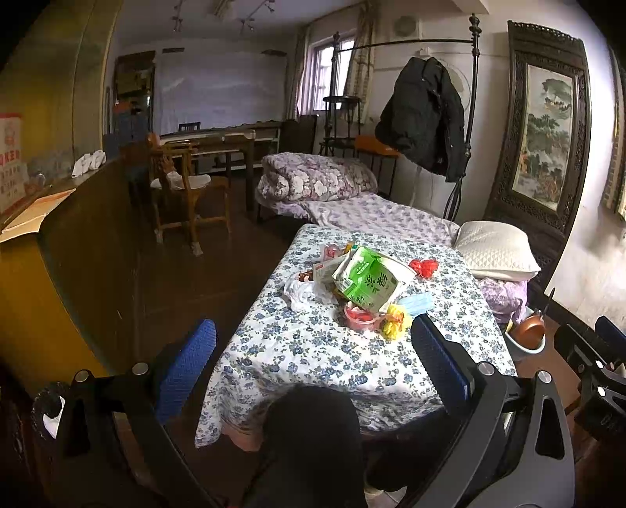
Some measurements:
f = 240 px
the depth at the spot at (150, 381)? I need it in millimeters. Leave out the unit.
60
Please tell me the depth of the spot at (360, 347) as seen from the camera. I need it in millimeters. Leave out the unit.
342
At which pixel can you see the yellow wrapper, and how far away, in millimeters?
(395, 322), 347mm
